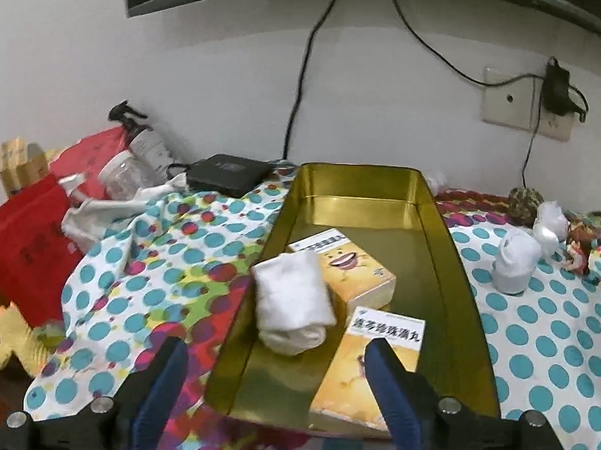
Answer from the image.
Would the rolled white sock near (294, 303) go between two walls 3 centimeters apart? No.
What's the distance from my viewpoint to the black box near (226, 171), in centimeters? 47.9 centimeters.
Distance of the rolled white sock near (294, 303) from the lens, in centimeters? 19.6 centimeters.
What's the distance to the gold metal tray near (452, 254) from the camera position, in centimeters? 23.4 centimeters.
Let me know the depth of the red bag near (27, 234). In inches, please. 12.6 inches.
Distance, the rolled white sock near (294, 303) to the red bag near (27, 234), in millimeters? 361 millimeters.
